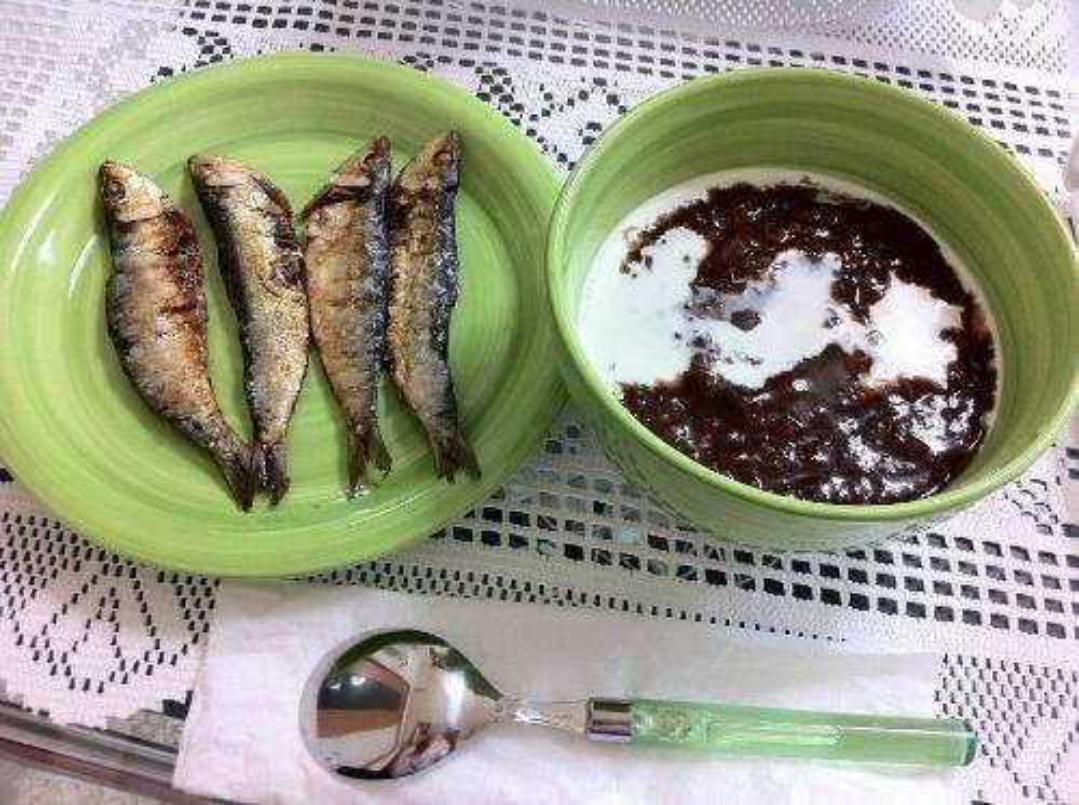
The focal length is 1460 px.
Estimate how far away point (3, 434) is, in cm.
45.4
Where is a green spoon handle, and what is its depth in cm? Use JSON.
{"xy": [782, 730], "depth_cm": 42.5}
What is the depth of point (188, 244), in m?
0.50
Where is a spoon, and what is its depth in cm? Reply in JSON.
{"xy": [454, 704], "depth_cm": 42.8}
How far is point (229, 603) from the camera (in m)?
0.45
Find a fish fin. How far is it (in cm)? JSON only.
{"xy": [236, 473], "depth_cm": 45.8}
